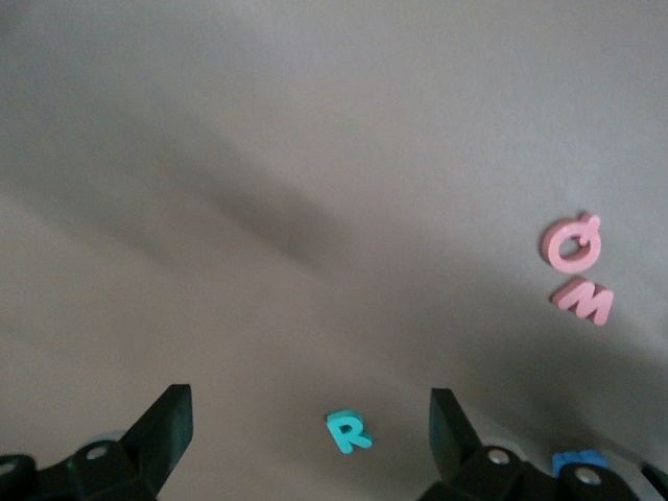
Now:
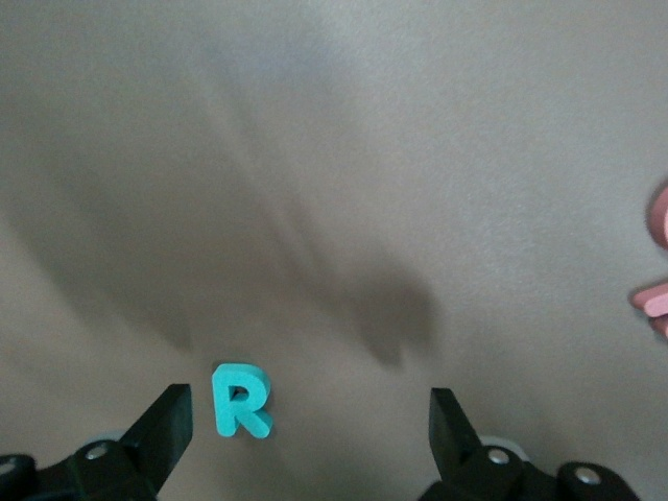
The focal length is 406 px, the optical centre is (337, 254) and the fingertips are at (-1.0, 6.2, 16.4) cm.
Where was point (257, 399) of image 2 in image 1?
[358, 429]
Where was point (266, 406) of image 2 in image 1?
[364, 429]
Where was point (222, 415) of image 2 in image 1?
[341, 442]
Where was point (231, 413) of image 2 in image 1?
[346, 440]
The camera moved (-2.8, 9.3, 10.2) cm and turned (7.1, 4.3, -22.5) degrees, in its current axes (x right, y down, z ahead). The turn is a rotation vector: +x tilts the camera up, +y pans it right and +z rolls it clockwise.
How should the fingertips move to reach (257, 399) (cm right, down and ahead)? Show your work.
In image 1: (358, 429)
Lens distortion: small
Corrected for the turn = (358, 429) rotated by (-7.1, -4.3, 22.5) degrees = (245, 480)
Shift in y = 480 - 399 = 81 px
Pixels from centre = 480 - 254 = 226 px
Depth = (focal length × move down - pixels from centre × move ahead) / shift = (406 × 9.3 - 226 × 10.2) / 81 = (3775.8 - 2305.2) / 81 = 1470.6 / 81 = 18.2 cm
Right of the camera = (x - centre x) × depth / focal length = (257 - 337) × 18.2 / 406 = -3.6 cm
Down from the camera = (y - centre y) × depth / focal length = (399 - 254) × 18.2 / 406 = 6.5 cm
From the fingertips = (right, down, depth) - fingertips = (-3.6, 6.5, 18.2) - (-1.0, 6.2, 16.4) = (-2.6, 0.3, 1.8) cm
If I closed now, would that point be between the fingertips? no
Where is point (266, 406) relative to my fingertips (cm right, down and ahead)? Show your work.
In image 1: (364, 429)
Lens distortion: small
Corrected for the turn = (364, 429) rotated by (-7.1, -4.3, 22.5) degrees = (251, 483)
Shift in y = 483 - 406 = 77 px
Pixels from centre = 483 - 254 = 229 px
Depth = (focal length × move down - pixels from centre × move ahead) / shift = (406 × 9.3 - 229 × 10.2) / 77 = (3775.8 - 2335.8) / 77 = 1440 / 77 = 18.7 cm
Right of the camera = (x - centre x) × depth / focal length = (266 - 337) × 18.7 / 406 = -3.3 cm
Down from the camera = (y - centre y) × depth / focal length = (406 - 254) × 18.7 / 406 = 7.0 cm
From the fingertips = (right, down, depth) - fingertips = (-3.3, 7.0, 18.7) - (-1.0, 6.2, 16.4) = (-2.3, 0.8, 2.3) cm
If I closed now, would that point be between the fingertips? no
